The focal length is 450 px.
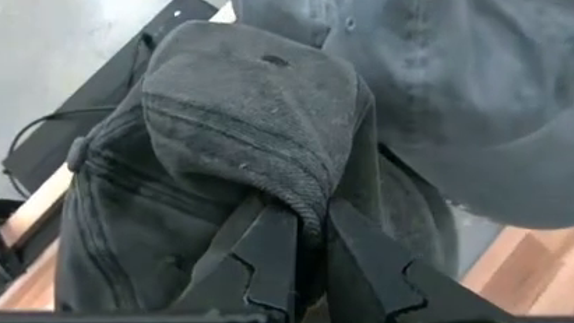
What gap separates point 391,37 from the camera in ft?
0.703

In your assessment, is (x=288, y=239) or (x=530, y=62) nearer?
(x=288, y=239)

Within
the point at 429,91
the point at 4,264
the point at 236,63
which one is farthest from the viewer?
the point at 4,264

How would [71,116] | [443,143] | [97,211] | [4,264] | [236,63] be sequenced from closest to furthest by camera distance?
1. [236,63]
2. [97,211]
3. [443,143]
4. [4,264]
5. [71,116]

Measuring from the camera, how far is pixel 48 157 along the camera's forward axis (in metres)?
0.749

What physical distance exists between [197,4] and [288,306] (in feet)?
2.709

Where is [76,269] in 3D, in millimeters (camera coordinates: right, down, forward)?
(-95, 48, 200)

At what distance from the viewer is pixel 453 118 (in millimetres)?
233

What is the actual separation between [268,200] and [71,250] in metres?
0.134

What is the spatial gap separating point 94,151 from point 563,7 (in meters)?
0.237

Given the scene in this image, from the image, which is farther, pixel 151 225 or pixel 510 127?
pixel 510 127

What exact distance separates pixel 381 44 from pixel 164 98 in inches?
4.93

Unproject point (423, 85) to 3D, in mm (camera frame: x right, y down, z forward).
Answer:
(65, -36, 219)

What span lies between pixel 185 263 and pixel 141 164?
0.164ft

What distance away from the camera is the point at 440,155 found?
0.871 feet

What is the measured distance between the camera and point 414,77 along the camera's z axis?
218 mm

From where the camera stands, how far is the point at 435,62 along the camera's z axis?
0.216m

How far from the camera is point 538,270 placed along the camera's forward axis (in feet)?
1.414

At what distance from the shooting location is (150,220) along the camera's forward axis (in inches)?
8.03

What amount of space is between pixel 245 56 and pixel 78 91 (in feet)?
2.405

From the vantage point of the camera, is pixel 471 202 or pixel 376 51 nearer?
pixel 376 51

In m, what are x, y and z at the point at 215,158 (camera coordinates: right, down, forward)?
(-0.019, -0.001, 0.117)

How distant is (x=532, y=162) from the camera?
0.860 feet
